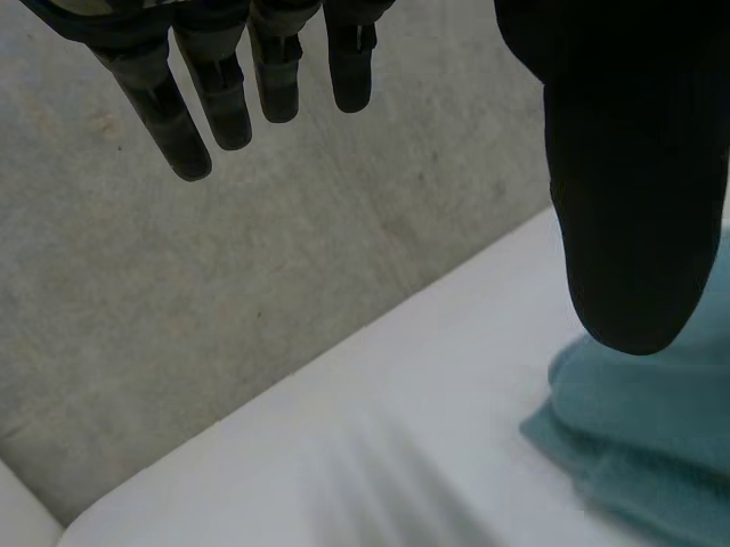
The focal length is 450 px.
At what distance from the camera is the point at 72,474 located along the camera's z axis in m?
0.581

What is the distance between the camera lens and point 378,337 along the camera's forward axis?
2.012 ft

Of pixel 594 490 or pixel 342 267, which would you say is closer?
pixel 594 490

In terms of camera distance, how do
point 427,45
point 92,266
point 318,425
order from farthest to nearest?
1. point 427,45
2. point 92,266
3. point 318,425

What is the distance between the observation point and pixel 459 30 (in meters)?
0.669

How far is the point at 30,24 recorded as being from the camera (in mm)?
515

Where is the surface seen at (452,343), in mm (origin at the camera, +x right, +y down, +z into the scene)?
(95, 73, 495)

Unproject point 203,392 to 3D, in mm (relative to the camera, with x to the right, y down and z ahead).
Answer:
(-226, 160, 620)

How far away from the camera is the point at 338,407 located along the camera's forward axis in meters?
0.495

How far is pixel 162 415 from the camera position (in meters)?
0.607

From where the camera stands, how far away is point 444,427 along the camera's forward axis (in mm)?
373

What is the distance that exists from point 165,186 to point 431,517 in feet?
1.633

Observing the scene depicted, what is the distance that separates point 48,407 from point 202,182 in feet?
1.139

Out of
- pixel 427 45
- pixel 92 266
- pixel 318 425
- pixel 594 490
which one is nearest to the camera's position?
pixel 594 490

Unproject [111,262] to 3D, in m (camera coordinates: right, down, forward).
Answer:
(-0.325, -0.019, 0.568)

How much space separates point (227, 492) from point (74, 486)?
288 millimetres

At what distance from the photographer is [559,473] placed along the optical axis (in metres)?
0.275

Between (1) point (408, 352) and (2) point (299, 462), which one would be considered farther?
(1) point (408, 352)

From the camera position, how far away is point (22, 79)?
20.41 inches

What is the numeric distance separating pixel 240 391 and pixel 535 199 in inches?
21.86

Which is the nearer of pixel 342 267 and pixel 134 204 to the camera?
pixel 134 204

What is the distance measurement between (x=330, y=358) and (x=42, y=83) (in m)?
0.489

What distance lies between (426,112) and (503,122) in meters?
0.135
